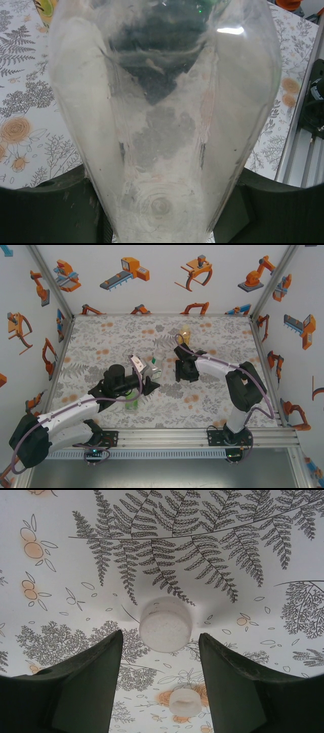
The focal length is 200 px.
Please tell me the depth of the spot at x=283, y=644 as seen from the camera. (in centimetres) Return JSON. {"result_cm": 16.1}
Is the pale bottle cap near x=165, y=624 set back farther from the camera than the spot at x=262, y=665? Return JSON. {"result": false}
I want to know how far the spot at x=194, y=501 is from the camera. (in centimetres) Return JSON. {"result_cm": 11.1}
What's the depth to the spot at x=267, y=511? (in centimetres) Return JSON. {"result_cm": 11.1}
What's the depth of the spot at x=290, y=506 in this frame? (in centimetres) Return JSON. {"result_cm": 10.9}
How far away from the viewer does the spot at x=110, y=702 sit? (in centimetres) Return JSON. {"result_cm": 11.6}
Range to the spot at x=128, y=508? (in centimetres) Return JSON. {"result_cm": 11.5}
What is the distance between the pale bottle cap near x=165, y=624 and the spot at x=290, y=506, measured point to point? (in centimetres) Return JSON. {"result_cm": 10.1}
